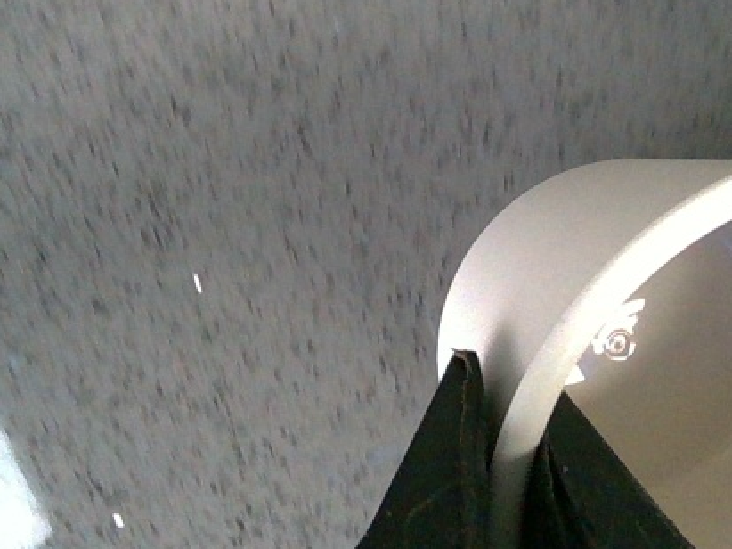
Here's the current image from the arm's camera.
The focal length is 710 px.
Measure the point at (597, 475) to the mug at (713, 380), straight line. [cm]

Approximately 10.5 cm

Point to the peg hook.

Not in this picture

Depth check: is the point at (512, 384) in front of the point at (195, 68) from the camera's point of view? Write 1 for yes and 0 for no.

1

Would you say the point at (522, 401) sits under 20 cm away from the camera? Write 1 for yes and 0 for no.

1

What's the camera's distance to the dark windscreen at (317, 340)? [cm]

Not in the image

